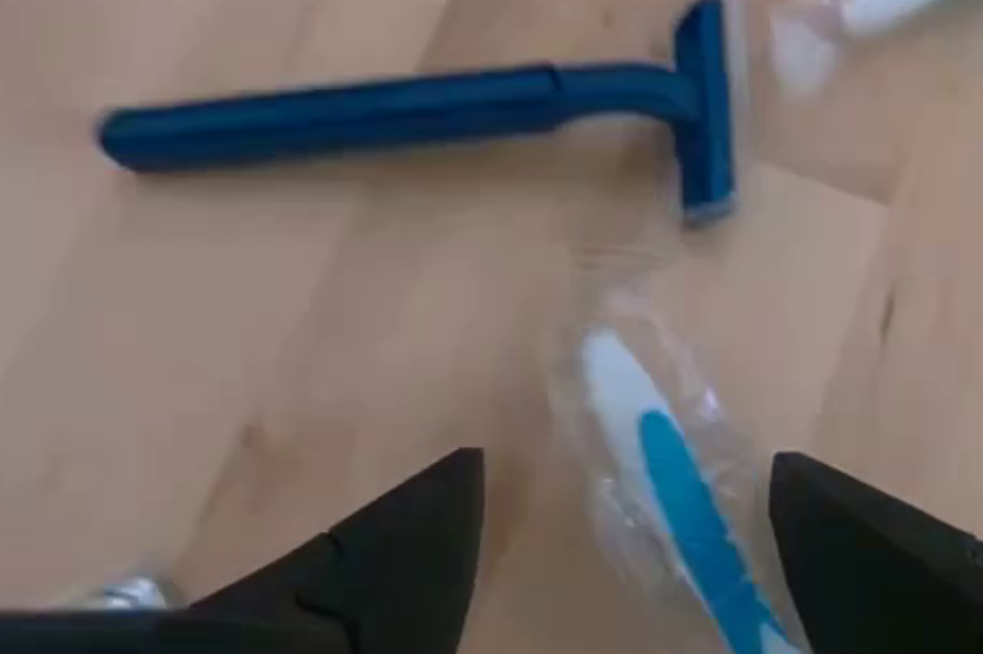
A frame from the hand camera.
> If the gripper drifted off the wrapped toothbrush located at column 694, row 512 and ended up over the dark blue razor located at column 423, row 116, which way did it drift, right or left?
[A] left
[B] right
A
> Reading this photo left to right like a line of text, which comes first, the wrapped toothbrush located at column 694, row 512 or the dark blue razor located at column 423, row 116?
[A] the wrapped toothbrush
[B] the dark blue razor
B
